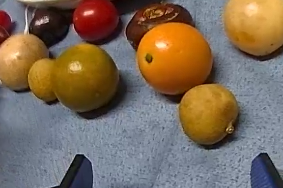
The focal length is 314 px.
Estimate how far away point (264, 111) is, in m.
0.147
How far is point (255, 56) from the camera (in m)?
0.172
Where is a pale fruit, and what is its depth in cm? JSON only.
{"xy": [257, 22], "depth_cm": 15.5}
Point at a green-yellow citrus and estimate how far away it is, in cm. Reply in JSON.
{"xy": [84, 78], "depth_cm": 15.7}
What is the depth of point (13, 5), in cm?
30.2
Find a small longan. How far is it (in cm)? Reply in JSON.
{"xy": [209, 113], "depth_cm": 13.4}
